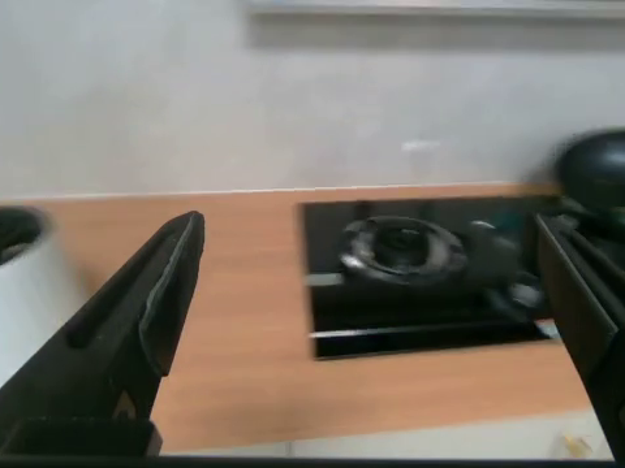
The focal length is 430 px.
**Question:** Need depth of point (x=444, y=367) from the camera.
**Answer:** I'd estimate 54.3 centimeters.

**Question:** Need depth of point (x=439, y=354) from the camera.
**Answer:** I'd estimate 56.0 centimeters.

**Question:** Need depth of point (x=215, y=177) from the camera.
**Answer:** I'd estimate 92.3 centimeters.

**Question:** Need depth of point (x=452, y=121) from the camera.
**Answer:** I'd estimate 90.3 centimeters.

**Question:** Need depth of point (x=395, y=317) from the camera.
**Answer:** I'd estimate 61.5 centimeters.

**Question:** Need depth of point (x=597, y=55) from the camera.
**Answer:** I'd estimate 82.8 centimeters.

